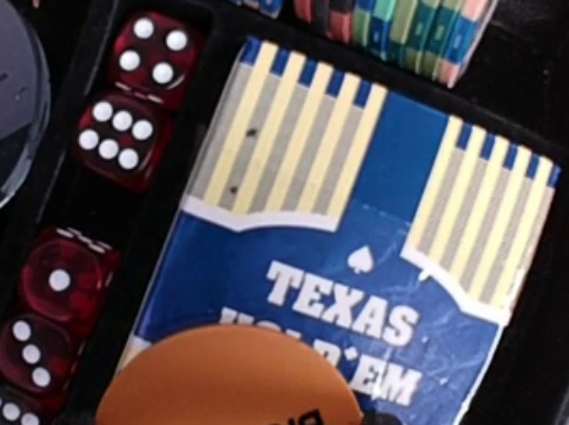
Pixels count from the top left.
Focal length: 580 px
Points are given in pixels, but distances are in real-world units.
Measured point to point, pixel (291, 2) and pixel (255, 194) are 1.4 in apart.
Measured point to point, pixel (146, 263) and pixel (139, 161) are 0.8 in apart.
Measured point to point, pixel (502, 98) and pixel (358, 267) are 2.2 in apart.
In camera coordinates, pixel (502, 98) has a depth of 4.9 in.
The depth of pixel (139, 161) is 4.0 in.
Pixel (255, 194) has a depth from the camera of 3.8 in.
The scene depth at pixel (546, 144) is 4.3 in.
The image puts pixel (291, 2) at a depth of 3.9 in.
